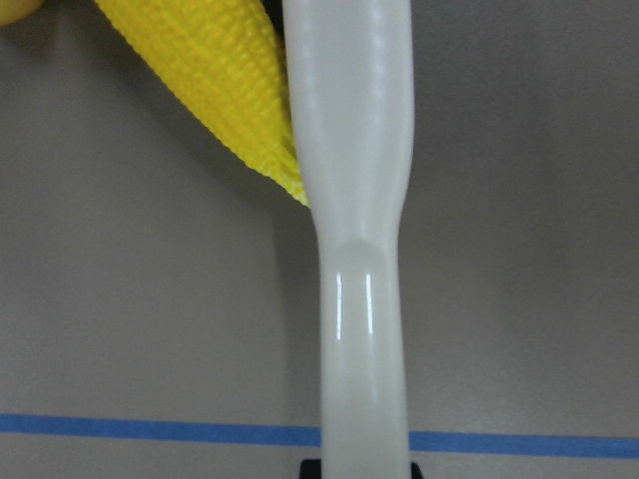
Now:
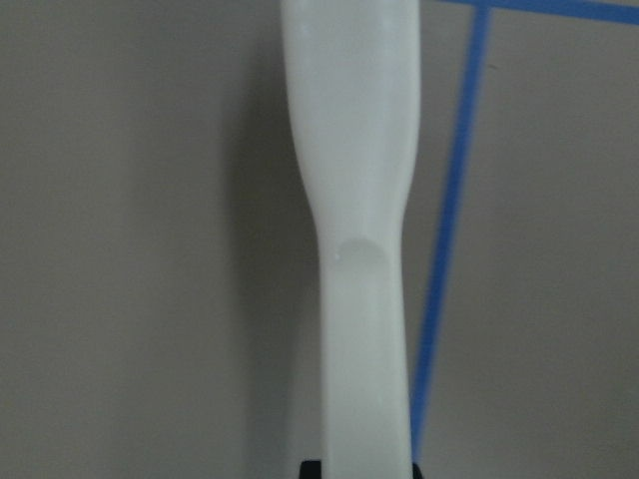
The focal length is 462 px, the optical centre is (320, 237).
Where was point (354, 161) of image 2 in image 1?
moved
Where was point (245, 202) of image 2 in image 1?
out of view
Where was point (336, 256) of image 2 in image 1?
moved
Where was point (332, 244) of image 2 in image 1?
moved
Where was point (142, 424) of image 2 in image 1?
[450, 172]
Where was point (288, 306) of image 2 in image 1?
out of view
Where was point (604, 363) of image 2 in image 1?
out of view
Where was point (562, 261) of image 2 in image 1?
out of view
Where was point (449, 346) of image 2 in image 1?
out of view
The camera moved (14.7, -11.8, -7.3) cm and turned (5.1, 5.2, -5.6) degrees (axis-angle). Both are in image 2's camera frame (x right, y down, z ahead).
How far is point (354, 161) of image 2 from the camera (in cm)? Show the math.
In image 1: it moved, so can't triangulate
Depth ≈ 12.9 cm
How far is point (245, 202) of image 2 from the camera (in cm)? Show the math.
In image 1: out of view, so can't triangulate
Depth ≈ 26.9 cm
